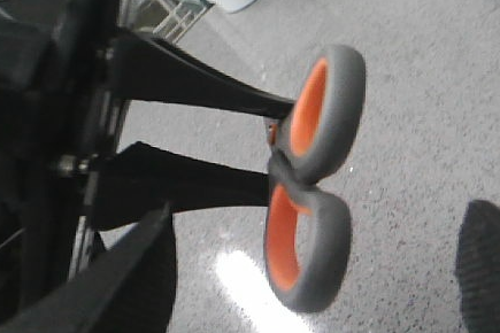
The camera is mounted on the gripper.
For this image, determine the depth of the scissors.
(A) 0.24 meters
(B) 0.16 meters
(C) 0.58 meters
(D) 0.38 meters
(B) 0.16 meters

